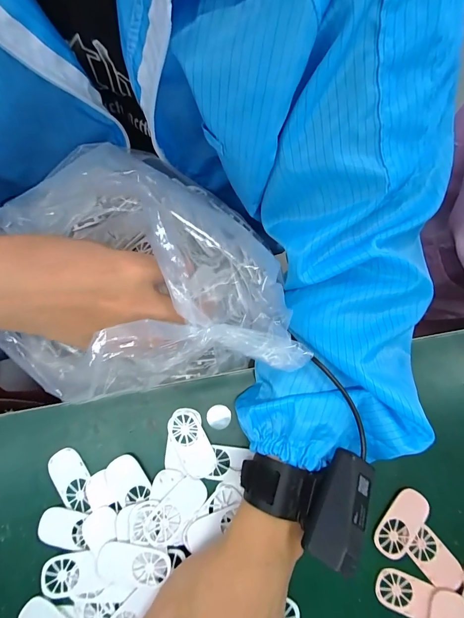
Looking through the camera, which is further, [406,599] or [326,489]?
[406,599]

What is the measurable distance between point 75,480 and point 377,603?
0.909 feet

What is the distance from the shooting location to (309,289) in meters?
0.270

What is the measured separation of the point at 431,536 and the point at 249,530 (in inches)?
6.78

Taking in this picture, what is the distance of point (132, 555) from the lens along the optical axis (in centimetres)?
25.9

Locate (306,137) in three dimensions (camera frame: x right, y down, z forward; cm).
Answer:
(4.9, -11.2, 21.1)

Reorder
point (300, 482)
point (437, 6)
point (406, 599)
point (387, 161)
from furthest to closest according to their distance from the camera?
point (406, 599)
point (300, 482)
point (387, 161)
point (437, 6)

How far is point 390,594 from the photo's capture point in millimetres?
271

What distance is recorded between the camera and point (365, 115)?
0.646ft

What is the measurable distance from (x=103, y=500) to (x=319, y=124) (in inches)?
13.23

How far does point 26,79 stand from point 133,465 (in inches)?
12.07

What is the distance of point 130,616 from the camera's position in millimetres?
255

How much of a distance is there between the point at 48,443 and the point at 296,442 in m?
0.222

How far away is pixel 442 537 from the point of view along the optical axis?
279 millimetres

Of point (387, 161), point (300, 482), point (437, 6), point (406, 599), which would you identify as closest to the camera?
point (437, 6)

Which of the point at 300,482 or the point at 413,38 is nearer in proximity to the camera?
the point at 413,38

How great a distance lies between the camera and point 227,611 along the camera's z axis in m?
0.219

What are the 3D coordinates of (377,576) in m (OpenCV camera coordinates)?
(0.123, 0.227, 0.273)

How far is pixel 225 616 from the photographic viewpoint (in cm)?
21.9

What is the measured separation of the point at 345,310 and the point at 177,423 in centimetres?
17.8

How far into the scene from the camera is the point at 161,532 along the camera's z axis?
0.267 meters

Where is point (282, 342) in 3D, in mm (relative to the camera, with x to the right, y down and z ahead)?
(36, 24, 232)
